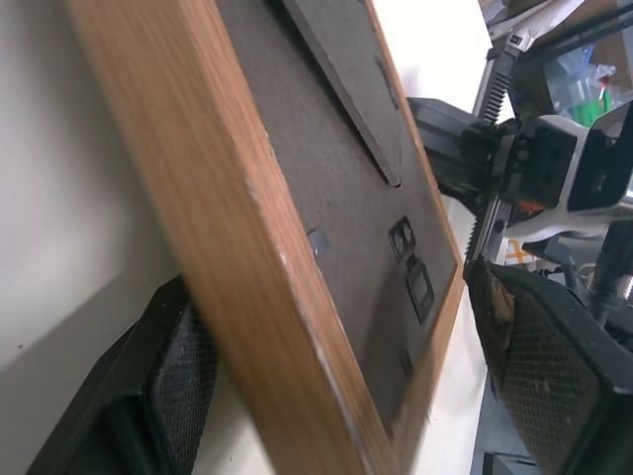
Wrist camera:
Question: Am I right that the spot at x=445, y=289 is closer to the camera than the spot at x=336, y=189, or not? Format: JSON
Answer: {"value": false}

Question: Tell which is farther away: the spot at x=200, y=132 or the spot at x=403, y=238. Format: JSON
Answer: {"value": "spot at x=403, y=238"}

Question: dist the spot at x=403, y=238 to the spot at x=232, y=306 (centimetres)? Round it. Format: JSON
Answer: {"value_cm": 8}

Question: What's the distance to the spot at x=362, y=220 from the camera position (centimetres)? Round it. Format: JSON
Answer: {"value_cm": 11}

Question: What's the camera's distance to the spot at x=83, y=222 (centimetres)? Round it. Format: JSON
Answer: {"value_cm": 8}

